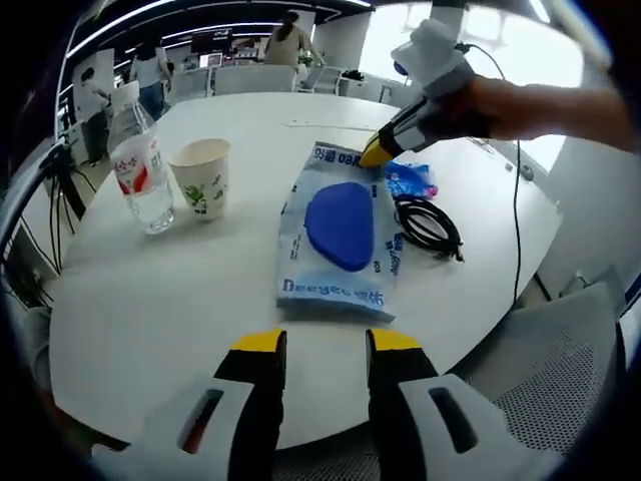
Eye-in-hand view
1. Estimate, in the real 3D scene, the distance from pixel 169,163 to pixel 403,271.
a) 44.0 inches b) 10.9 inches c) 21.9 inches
b) 10.9 inches
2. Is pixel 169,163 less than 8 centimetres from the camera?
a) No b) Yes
a) No
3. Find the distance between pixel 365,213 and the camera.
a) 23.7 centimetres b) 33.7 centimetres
a) 23.7 centimetres
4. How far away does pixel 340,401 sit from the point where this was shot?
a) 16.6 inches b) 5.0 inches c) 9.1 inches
b) 5.0 inches
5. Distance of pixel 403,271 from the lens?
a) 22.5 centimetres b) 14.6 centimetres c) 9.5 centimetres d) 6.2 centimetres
a) 22.5 centimetres
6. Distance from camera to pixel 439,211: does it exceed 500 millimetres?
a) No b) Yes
a) No
